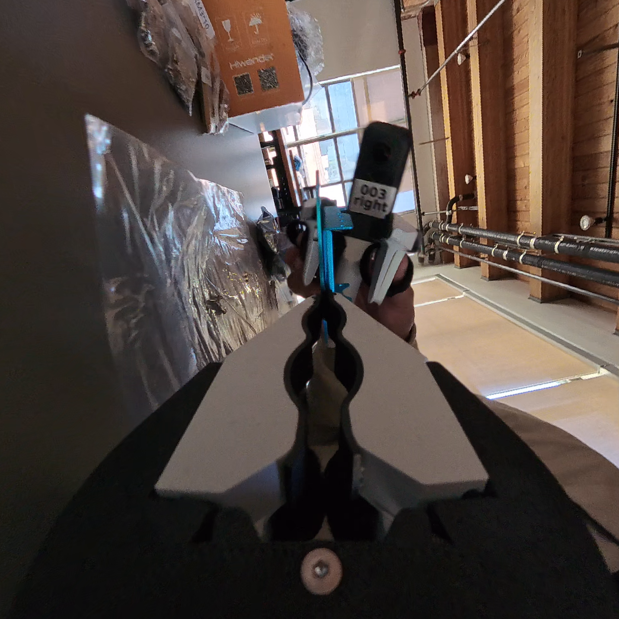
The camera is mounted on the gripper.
### Figure out whether the orange cardboard box seen at (237, 4) or the desk seen at (4, 138) is nearer the camera.
The desk.

### does point (590, 61) exceed 200 centimetres in distance from the camera
Yes.

### Find the distance between point (44, 273) and the camera. Use cm.
9.5 centimetres.

### Depth to point (68, 441), please. Use cm.
8.9 centimetres.

### Quick one: depth of point (367, 384), in cm?
8.6 centimetres.

